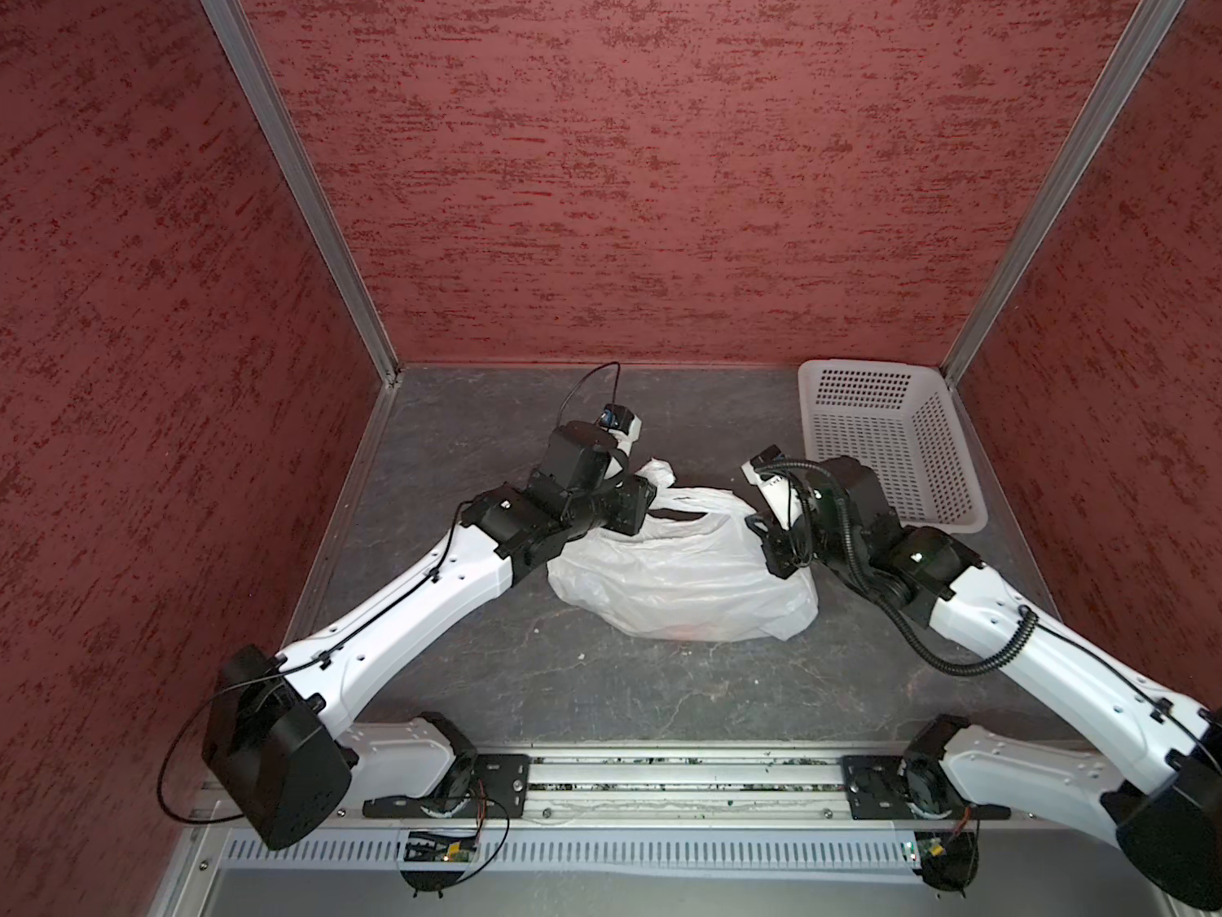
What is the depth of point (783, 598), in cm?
78.4
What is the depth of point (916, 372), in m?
1.109
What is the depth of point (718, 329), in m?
1.200
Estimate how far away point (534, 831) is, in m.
0.730
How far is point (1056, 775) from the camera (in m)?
0.526
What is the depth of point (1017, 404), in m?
1.081
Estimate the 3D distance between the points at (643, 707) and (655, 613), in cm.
14.2
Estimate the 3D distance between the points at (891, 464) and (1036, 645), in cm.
64.1
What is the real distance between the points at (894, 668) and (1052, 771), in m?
0.334
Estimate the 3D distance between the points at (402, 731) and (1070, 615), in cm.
98.8
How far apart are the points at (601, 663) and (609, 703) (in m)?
0.057
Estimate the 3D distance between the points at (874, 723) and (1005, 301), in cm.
80.0
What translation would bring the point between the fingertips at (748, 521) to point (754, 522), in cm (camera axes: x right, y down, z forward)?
0.4, -0.2, -2.5
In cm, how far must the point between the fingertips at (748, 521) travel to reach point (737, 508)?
2.8
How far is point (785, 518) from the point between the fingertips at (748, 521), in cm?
11.2
